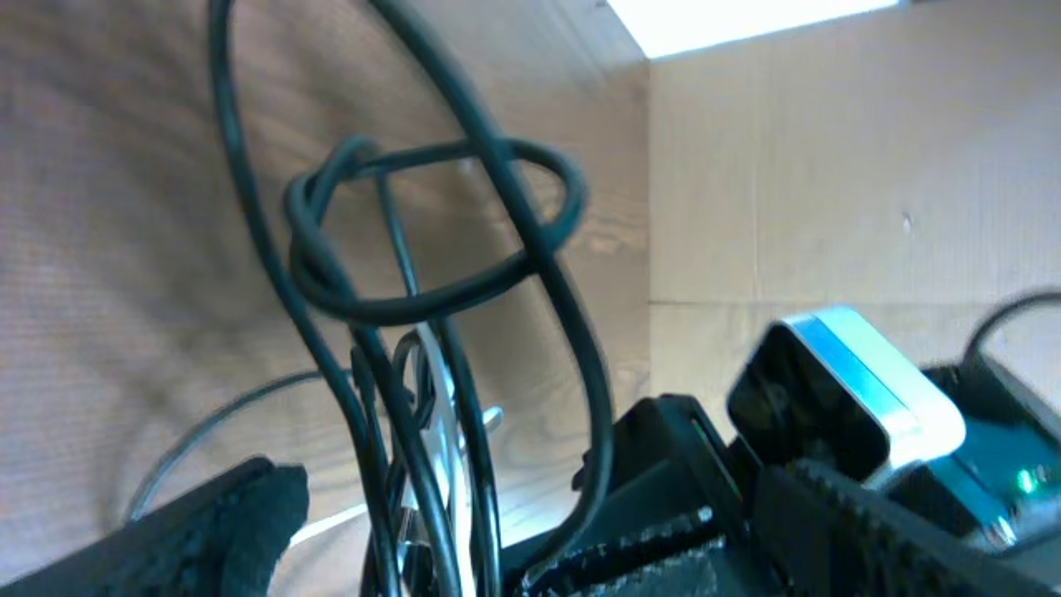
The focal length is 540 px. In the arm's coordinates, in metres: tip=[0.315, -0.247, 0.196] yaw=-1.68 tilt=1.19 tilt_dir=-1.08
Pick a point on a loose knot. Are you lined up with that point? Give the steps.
Loose knot: pixel (430, 216)
Going straight down, the gripper lands at: (1, 416)
Error right in the picture ≈ 0.226 m
Error up in the picture ≈ 0.122 m
Picture right, in the arm's axes = (cos(yaw), sin(yaw)) = (cos(-1.68), sin(-1.68)) = (-0.109, -0.994)
Picture up, in the arm's axes = (-sin(yaw), cos(yaw)) = (0.994, -0.109)
Move = error right · picture right + error up · picture up = 0.226 · (-0.109, -0.994) + 0.122 · (0.994, -0.109) = (0.097, -0.238) m
New position = tip + move = (0.315, -0.247) + (0.097, -0.238) = (0.412, -0.485) m
Distance to move = √(0.097² + (-0.238)²) = 0.257 m
Lined up (within 0.02 m)? 0.257 ≥ 0.02, so no
